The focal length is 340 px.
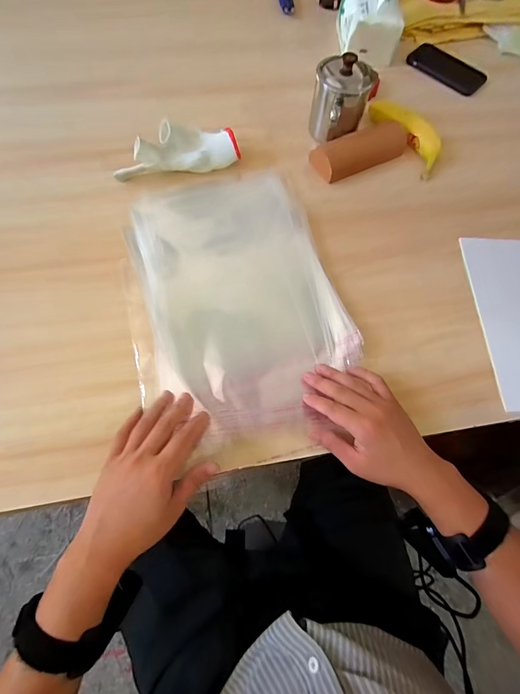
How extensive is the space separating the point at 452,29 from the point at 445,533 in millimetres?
956

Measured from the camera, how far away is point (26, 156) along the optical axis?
57.8cm

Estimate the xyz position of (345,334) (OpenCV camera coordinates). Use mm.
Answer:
(110, -16, 437)

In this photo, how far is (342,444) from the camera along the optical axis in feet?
1.23

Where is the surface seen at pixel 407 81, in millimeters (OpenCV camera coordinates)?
(279, -502, 640)

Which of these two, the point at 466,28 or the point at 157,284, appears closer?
the point at 157,284

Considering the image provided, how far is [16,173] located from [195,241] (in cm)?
32.9

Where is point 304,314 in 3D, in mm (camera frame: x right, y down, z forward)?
(60, -44, 454)

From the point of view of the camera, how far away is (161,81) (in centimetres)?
74.1

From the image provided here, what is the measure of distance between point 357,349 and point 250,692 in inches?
14.25

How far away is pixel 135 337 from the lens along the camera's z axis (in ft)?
1.41

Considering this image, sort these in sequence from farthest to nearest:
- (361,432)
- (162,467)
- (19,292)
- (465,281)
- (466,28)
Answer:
(466,28), (465,281), (19,292), (361,432), (162,467)

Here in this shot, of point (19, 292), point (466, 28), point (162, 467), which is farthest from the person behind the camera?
point (466, 28)

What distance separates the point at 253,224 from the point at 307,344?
206mm

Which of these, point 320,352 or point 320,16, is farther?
point 320,16

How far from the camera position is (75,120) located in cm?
66.8

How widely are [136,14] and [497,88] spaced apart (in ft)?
2.49

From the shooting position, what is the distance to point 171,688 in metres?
0.41

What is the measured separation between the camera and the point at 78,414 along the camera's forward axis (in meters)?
0.40

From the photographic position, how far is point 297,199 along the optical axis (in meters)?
0.52

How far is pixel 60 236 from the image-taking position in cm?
48.5

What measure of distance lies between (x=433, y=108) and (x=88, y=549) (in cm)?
85.5

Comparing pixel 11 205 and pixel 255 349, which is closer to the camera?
pixel 255 349
